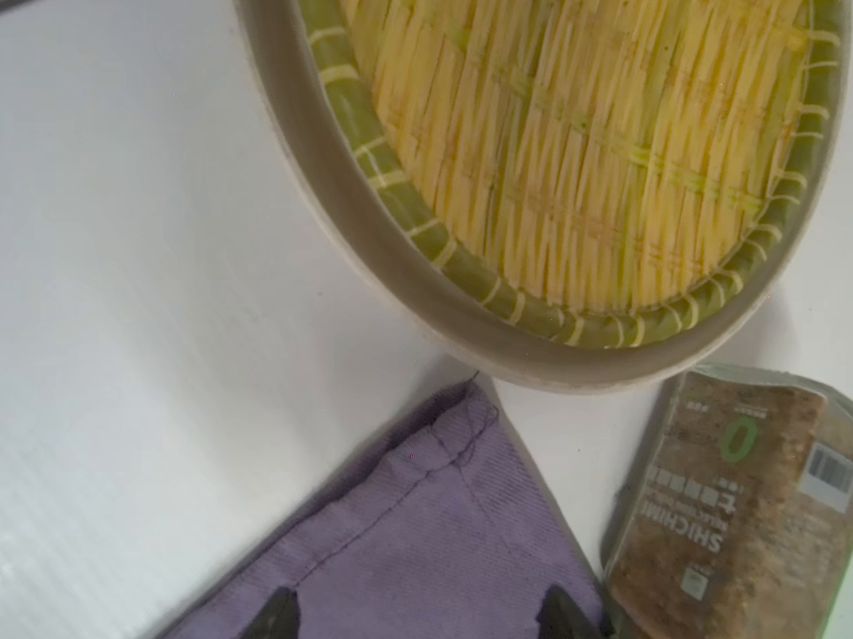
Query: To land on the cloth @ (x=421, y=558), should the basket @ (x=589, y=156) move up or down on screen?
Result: down
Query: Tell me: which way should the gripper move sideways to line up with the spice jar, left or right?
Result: right
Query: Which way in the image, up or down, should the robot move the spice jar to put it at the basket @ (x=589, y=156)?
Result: up
